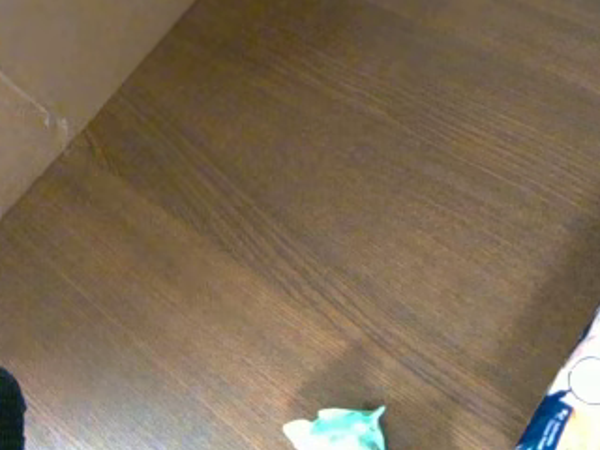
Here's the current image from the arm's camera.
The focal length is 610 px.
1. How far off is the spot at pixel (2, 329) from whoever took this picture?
0.565 m.
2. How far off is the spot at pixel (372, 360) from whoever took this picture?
0.448 m.
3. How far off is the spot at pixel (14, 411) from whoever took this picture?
0.085 m.
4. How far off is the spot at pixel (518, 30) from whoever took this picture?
0.517 m.
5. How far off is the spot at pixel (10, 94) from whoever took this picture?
0.558 m.
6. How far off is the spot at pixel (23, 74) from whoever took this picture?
0.558 m.
